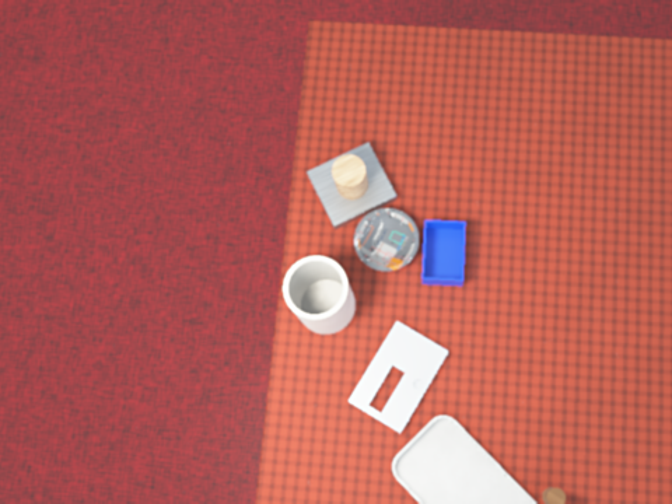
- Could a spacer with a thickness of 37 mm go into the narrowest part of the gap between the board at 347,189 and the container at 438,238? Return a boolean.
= True
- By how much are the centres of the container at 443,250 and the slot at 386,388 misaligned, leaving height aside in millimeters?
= 189
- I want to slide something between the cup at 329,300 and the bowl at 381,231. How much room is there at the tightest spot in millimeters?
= 35
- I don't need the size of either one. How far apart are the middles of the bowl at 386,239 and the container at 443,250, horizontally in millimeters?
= 76
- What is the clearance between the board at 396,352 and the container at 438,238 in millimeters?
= 60
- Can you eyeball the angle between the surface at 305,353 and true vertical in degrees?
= 90
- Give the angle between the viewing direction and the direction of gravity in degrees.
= 15
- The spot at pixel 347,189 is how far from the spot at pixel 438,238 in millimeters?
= 140
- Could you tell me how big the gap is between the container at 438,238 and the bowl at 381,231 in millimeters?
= 7
